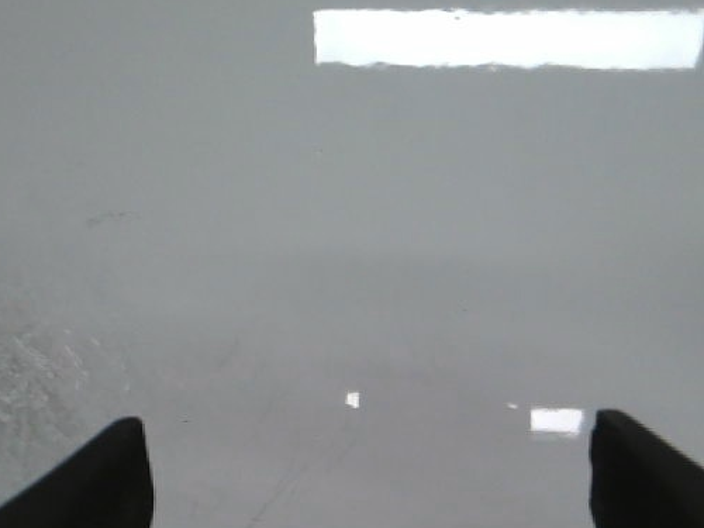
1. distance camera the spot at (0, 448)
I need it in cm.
Roughly 34.5 centimeters from the viewpoint.
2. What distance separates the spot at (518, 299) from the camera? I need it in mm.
Around 317 millimeters.
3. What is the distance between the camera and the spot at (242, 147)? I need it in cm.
It's 34.1 centimeters away.
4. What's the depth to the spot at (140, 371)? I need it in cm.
Somewhere near 33.9 centimeters.
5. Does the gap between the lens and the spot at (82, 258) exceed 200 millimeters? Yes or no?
Yes
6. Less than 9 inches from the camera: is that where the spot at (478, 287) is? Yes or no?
No
